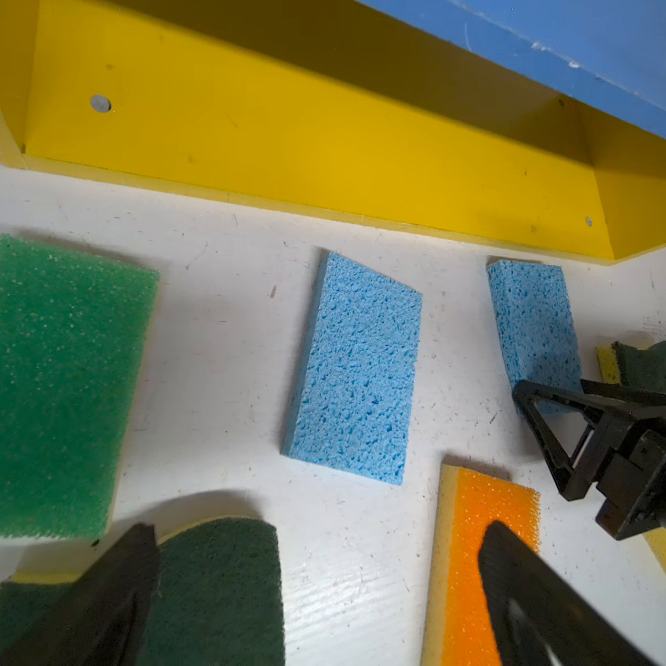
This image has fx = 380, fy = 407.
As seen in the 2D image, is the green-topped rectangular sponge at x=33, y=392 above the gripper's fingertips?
Yes.
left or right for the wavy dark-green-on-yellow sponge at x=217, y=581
Left.
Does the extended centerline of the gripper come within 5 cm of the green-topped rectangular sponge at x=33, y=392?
No.
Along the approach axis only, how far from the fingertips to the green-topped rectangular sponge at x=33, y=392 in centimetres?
6.8 cm.
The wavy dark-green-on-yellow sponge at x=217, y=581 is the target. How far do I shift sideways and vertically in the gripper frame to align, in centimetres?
4.2 cm left, then 8.1 cm down.
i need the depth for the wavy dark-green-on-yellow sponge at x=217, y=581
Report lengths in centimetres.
16.6 cm.
